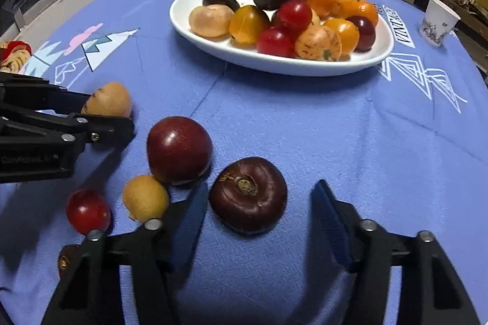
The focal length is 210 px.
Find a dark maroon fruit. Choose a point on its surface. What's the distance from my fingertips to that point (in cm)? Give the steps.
Where the fingertips would meet: pixel (262, 189), depth ~ 12.9 cm
Dark maroon fruit: pixel (247, 197), depth ~ 10.4 cm
Forward = object depth - fingertip depth = 10.4 - 12.9 = -2.5 cm
Right of the fingertips ~ -0.8 cm
Down from the fingertips ~ -0.3 cm
Total distance = sqrt(forward**2 + right**2 + down**2) = sqrt((-2.5)**2 + (-0.8)**2 + (-0.3)**2) = 2.6 cm
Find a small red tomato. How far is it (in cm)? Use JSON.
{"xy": [276, 42], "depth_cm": 15.6}
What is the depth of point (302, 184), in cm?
12.9
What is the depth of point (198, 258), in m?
0.100
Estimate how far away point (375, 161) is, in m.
0.139
